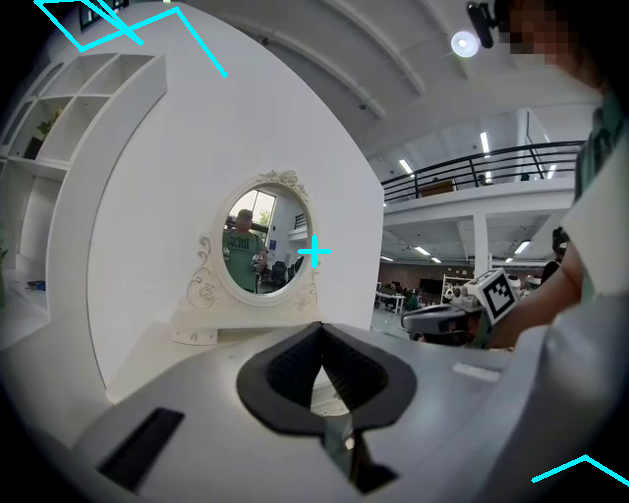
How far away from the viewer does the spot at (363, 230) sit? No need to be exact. Somewhere near 1148 mm.
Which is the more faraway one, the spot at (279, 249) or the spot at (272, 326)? The spot at (279, 249), by depth.
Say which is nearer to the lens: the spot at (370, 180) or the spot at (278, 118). It's the spot at (278, 118).
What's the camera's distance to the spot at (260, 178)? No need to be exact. That's 666 mm.
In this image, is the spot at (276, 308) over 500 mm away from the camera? yes
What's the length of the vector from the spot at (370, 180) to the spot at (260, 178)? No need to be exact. Just about 997 mm.
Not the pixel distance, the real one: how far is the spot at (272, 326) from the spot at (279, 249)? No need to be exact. Roughly 385 mm.
